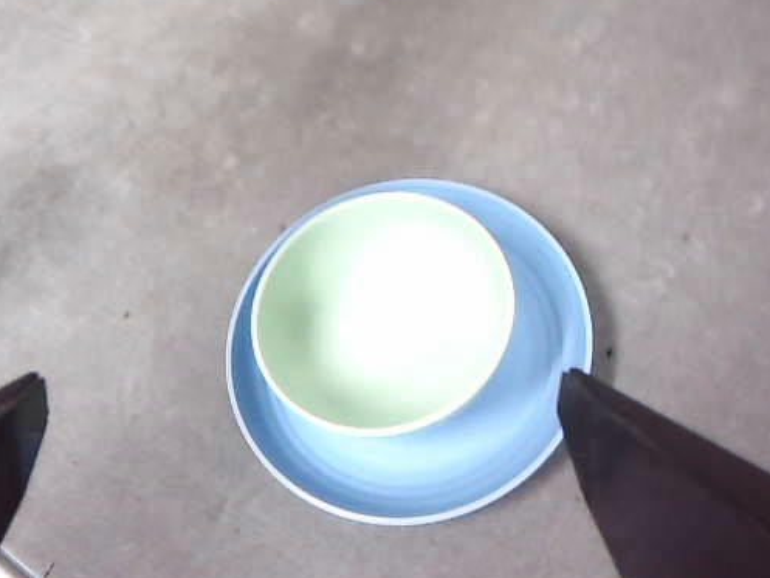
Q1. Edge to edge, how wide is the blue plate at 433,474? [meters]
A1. Around 0.200 m.

